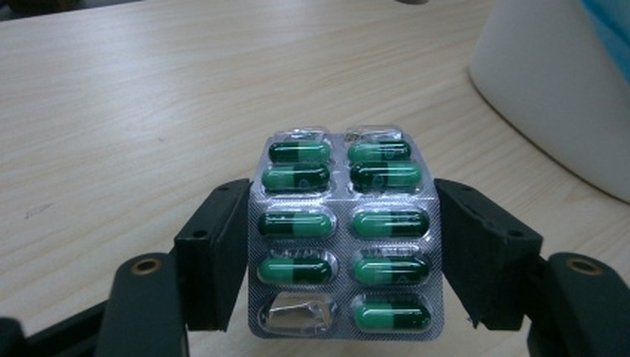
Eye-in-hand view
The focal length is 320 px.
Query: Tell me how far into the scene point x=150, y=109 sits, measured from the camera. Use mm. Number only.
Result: 207
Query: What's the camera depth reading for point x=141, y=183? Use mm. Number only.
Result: 172
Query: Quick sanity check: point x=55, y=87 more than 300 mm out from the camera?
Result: no
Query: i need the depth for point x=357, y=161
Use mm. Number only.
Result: 106
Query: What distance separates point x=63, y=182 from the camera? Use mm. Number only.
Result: 168
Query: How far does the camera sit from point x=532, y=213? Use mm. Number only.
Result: 186
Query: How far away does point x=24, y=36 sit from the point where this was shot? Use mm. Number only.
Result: 240
